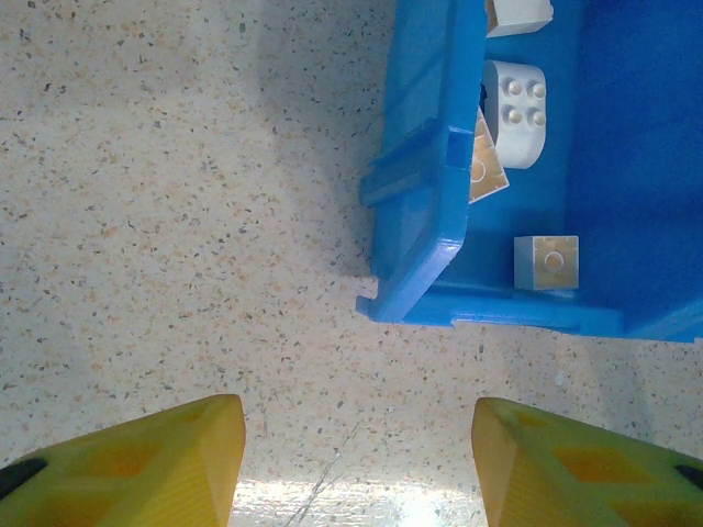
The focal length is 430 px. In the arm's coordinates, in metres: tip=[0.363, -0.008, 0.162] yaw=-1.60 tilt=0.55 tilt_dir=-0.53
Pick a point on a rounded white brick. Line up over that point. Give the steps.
Rounded white brick: pixel (513, 115)
Spot straight below the gripper: (283, 326)
Offset right in the picture ≈ 0.127 m
Offset up in the picture ≈ 0.119 m
Picture right, in the arm's axes = (cos(yaw), sin(yaw)) = (cos(-1.60), sin(-1.60)) = (-0.029, -1.000)
Picture up, in the arm's axes = (-sin(yaw), cos(yaw)) = (1.000, -0.029)
Move = offset right × picture right + offset up × picture up = 0.127 × (-0.029, -1.000) + 0.119 × (1.000, -0.029) = (0.115, -0.130) m
New position = tip + move = (0.363, -0.008) + (0.115, -0.130) = (0.478, -0.138) m
Distance to move = √(0.115² + (-0.130)²) = 0.174 m
Already lined up (within 0.02 m)? 0.174 ≥ 0.02, so no
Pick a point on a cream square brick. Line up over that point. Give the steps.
Cream square brick: pixel (546, 262)
Spot straight below the gripper: (283, 326)
Offset right in the picture ≈ 0.149 m
Offset up in the picture ≈ 0.034 m
Picture right, in the arm's axes = (cos(yaw), sin(yaw)) = (cos(-1.60), sin(-1.60)) = (-0.029, -1.000)
Picture up, in the arm's axes = (-sin(yaw), cos(yaw)) = (1.000, -0.029)
Move = offset right × picture right + offset up × picture up = 0.149 × (-0.029, -1.000) + 0.034 × (1.000, -0.029) = (0.030, -0.150) m
New position = tip + move = (0.363, -0.008) + (0.030, -0.150) = (0.393, -0.158) m
Distance to move = √(0.030² + (-0.150)²) = 0.153 m
Already lined up (within 0.02 m)? 0.153 ≥ 0.02, so no
